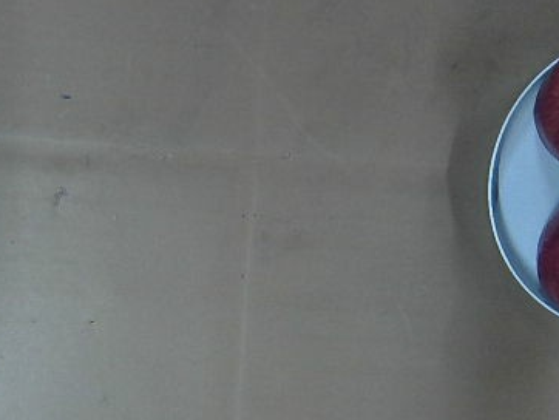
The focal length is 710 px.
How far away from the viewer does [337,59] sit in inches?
17.86

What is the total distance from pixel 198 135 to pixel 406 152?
131 millimetres

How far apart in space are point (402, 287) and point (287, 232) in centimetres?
8.2

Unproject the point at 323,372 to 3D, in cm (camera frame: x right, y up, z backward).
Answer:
(2.9, -10.6, -46.4)

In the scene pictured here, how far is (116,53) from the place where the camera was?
438 millimetres

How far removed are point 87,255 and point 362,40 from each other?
217mm

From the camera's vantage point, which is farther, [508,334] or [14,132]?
[508,334]

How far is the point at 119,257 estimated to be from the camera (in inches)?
17.53

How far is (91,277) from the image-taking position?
444mm

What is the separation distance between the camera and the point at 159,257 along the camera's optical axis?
44.8 centimetres

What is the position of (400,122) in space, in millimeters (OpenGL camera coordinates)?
(75, 54, -460)

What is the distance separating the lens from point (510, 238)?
1.522 feet

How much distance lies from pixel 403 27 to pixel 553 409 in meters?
0.27

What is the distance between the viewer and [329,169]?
457 millimetres

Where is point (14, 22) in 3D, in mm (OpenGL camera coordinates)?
(-162, 115, -431)

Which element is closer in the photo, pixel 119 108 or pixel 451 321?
pixel 119 108

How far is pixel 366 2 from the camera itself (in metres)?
0.45

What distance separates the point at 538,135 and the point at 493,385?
16.3 centimetres

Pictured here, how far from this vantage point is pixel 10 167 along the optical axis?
43.5 centimetres

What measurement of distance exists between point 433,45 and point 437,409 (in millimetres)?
233
